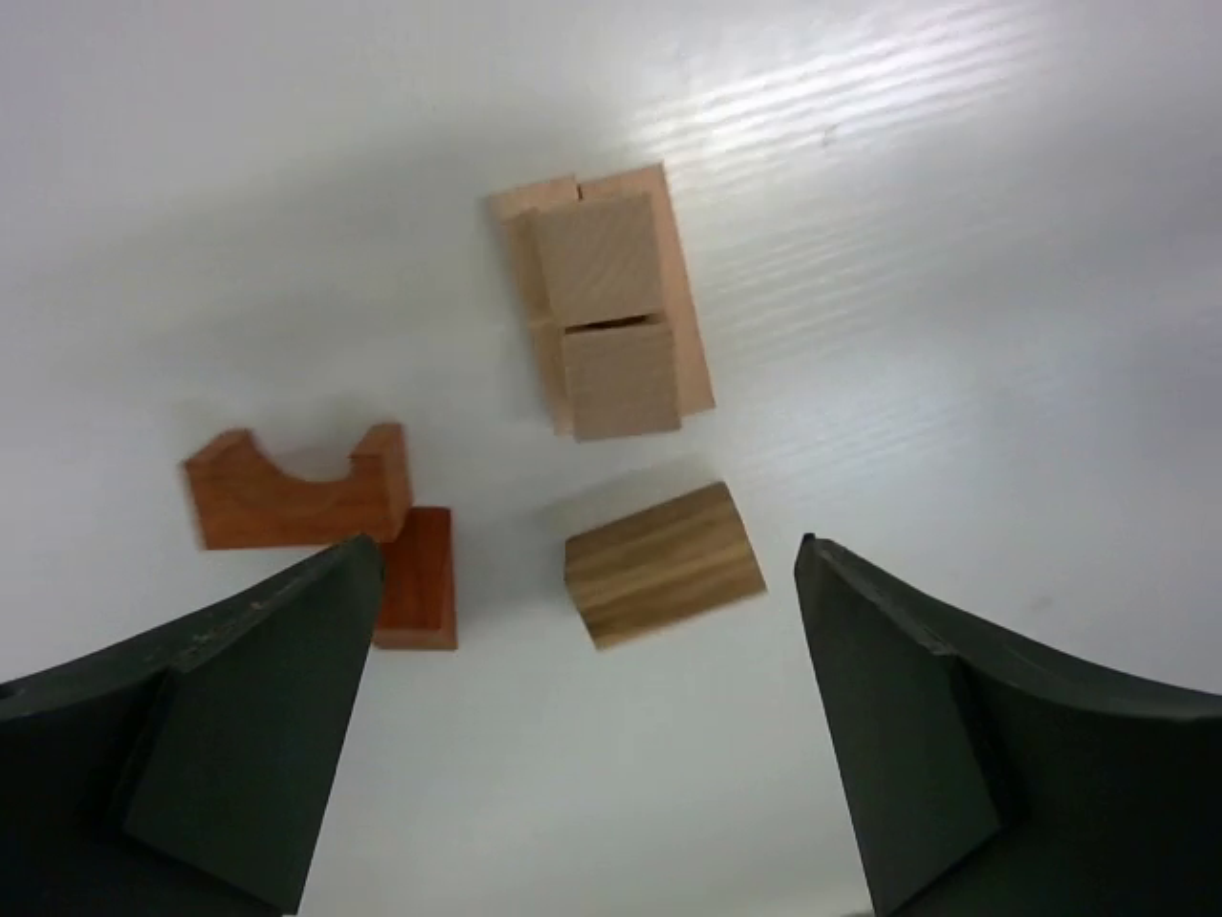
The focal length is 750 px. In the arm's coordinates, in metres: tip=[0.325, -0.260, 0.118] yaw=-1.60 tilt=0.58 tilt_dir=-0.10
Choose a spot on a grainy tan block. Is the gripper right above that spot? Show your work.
Grainy tan block: at (673, 562)
Going straight down, the gripper lands at: (580, 433)
Offset right in the picture ≈ 0.028 m
Offset up in the picture ≈ -0.038 m
Picture right, in the arm's axes = (cos(yaw), sin(yaw)) = (cos(-1.60), sin(-1.60)) = (-0.029, -1.000)
Picture up, in the arm's axes = (-sin(yaw), cos(yaw)) = (1.000, -0.029)
Move = offset right × picture right + offset up × picture up = 0.028 × (-0.029, -1.000) + (-0.038) × (1.000, -0.029) = (-0.039, -0.027) m
Target = tip + move = (0.325, -0.260) + (-0.039, -0.027) = (0.286, -0.287) m
Length of the move = √((-0.039)² + (-0.027)²) = 0.047 m
Lined up (within 0.02 m)? 0.047 ≥ 0.02, so no
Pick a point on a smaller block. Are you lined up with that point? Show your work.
Smaller block: at (600, 262)
Going straight down, the gripper lands at: (580, 433)
Offset right in the picture ≈ 0.005 m
Offset up in the picture ≈ 0.054 m
Picture right, in the arm's axes = (cos(yaw), sin(yaw)) = (cos(-1.60), sin(-1.60)) = (-0.029, -1.000)
Picture up, in the arm's axes = (-sin(yaw), cos(yaw)) = (1.000, -0.029)
Move = offset right × picture right + offset up × picture up = 0.005 × (-0.029, -1.000) + 0.054 × (1.000, -0.029) = (0.054, -0.007) m
Target = tip + move = (0.325, -0.260) + (0.054, -0.007) = (0.379, -0.267) m
Length of the move = √(0.054² + (-0.007)²) = 0.054 m
Lined up (within 0.02 m)? 0.054 ≥ 0.02, so no
